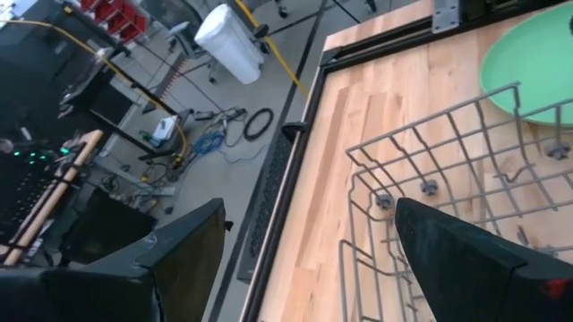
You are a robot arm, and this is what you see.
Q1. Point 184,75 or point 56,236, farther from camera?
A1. point 184,75

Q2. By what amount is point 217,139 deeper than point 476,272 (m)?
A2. approx. 2.75 m

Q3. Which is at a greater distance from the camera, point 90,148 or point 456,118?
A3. point 90,148

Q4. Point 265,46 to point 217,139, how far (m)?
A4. approx. 1.31 m

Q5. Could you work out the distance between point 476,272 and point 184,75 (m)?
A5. approx. 4.79 m

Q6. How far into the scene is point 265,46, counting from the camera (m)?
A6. approx. 3.33 m

